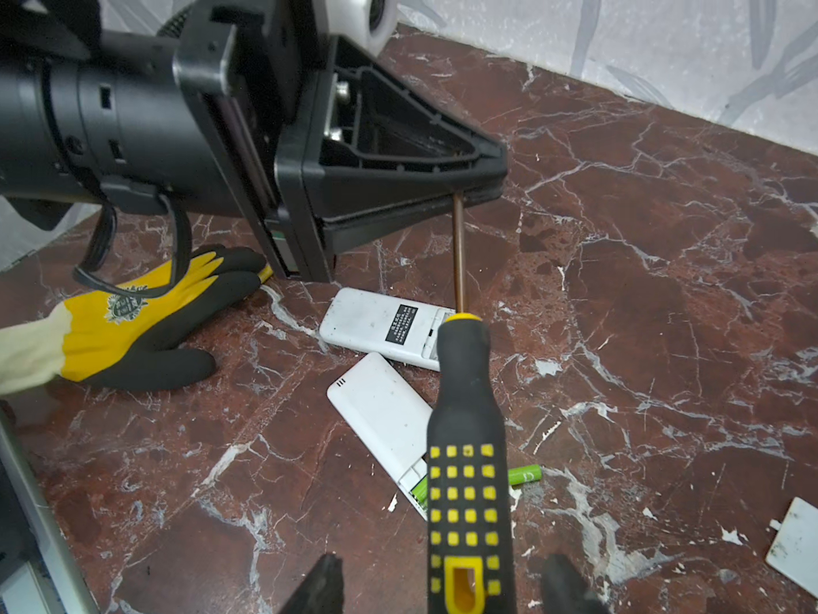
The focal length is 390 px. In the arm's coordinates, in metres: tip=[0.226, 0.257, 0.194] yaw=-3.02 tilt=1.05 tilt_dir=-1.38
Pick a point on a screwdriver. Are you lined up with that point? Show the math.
Screwdriver: at (468, 468)
Where the gripper would land, going straight down: (433, 573)
Offset right in the picture ≈ 0.010 m
Offset up in the picture ≈ 0.022 m
Picture right, in the arm's axes = (cos(yaw), sin(yaw)) = (cos(-3.02), sin(-3.02)) = (-0.993, -0.121)
Picture up, in the arm's axes = (-sin(yaw), cos(yaw)) = (0.121, -0.993)
Move = offset right * picture right + offset up * picture up = 0.010 * (-0.993, -0.121) + 0.022 * (0.121, -0.993) = (-0.007, -0.023) m
Target = tip + move = (0.226, 0.257) + (-0.007, -0.023) = (0.219, 0.234) m
Length of the move = sqrt((-0.007)^2 + (-0.023)^2) = 0.024 m
Lined up (within 0.02 m)? 0.024 >= 0.02, so no
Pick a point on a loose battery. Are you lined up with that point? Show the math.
Loose battery: at (526, 475)
Where the gripper would land, going straight down: (433, 573)
Offset right in the picture ≈ 0.045 m
Offset up in the picture ≈ 0.071 m
Picture right, in the arm's axes = (cos(yaw), sin(yaw)) = (cos(-3.02), sin(-3.02)) = (-0.993, -0.121)
Picture up, in the arm's axes = (-sin(yaw), cos(yaw)) = (0.121, -0.993)
Move = offset right * picture right + offset up * picture up = 0.045 * (-0.993, -0.121) + 0.071 * (0.121, -0.993) = (-0.036, -0.076) m
Target = tip + move = (0.226, 0.257) + (-0.036, -0.076) = (0.190, 0.181) m
Length of the move = sqrt((-0.036)^2 + (-0.076)^2) = 0.084 m
Lined up (within 0.02 m)? 0.084 >= 0.02, so no
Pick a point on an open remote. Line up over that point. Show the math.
Open remote: at (377, 413)
Where the gripper would land, going straight down: (433, 573)
Offset right in the picture ≈ -0.061 m
Offset up in the picture ≈ 0.115 m
Picture right, in the arm's axes = (cos(yaw), sin(yaw)) = (cos(-3.02), sin(-3.02)) = (-0.993, -0.121)
Picture up, in the arm's axes = (-sin(yaw), cos(yaw)) = (0.121, -0.993)
Move = offset right * picture right + offset up * picture up = -0.061 * (-0.993, -0.121) + 0.115 * (0.121, -0.993) = (0.074, -0.107) m
Target = tip + move = (0.226, 0.257) + (0.074, -0.107) = (0.300, 0.150) m
Length of the move = sqrt(0.074^2 + (-0.107)^2) = 0.130 m
Lined up to begin with (within 0.02 m)? 0.130 >= 0.02, so no
